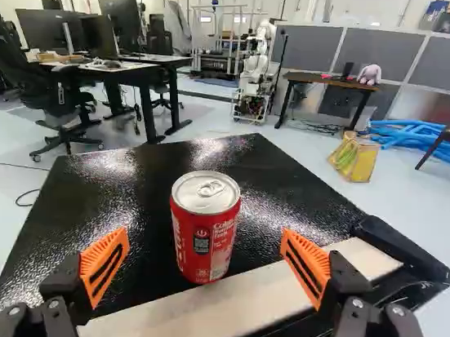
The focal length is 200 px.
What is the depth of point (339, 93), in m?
2.653
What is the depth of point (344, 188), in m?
1.699
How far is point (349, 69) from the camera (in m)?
2.552
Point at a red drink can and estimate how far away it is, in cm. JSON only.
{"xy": [205, 223], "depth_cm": 14.1}
